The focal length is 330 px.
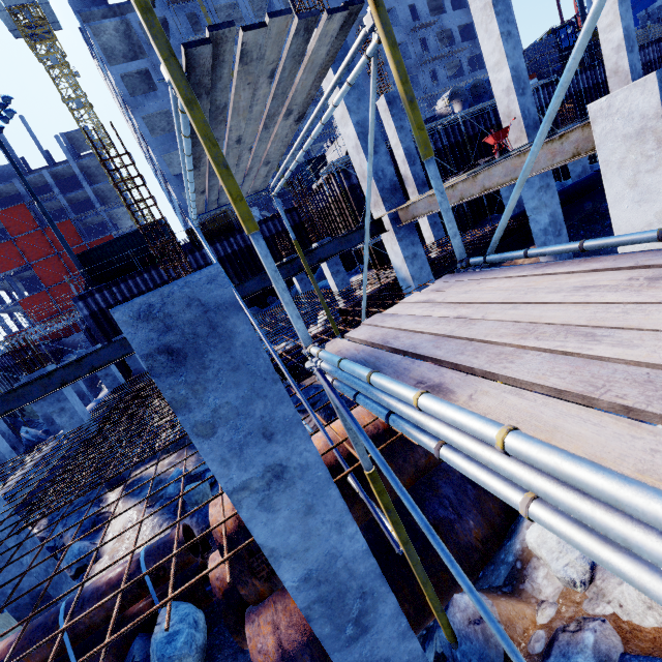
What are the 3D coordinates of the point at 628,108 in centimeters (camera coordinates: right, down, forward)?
(305, -228, 339)

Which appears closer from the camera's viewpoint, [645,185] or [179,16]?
[645,185]

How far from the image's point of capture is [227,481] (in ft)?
6.57

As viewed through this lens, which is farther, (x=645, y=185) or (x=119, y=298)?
(x=119, y=298)

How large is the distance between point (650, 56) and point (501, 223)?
3812cm

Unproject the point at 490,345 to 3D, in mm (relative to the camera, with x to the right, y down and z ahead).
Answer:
(666, 63, 1380)

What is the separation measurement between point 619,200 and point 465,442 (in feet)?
14.7

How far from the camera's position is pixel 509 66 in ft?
28.5

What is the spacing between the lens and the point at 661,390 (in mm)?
812

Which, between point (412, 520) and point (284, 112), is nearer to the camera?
point (284, 112)

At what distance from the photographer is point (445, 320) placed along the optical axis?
1874 millimetres

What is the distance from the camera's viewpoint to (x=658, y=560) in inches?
22.5

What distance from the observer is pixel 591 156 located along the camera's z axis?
2370 centimetres

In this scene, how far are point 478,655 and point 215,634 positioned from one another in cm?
413

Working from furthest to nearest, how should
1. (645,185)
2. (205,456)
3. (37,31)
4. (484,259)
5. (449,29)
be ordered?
(449,29) > (37,31) > (645,185) > (484,259) > (205,456)

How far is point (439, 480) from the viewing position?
4.36m

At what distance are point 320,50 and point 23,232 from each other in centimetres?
6538

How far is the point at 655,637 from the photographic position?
225 cm

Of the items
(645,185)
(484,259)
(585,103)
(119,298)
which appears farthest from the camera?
(585,103)

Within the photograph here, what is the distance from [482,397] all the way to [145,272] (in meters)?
24.1

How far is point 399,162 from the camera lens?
1385 cm

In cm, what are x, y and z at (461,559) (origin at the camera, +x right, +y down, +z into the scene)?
(151, 263, 381)

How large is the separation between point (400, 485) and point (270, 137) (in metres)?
3.77
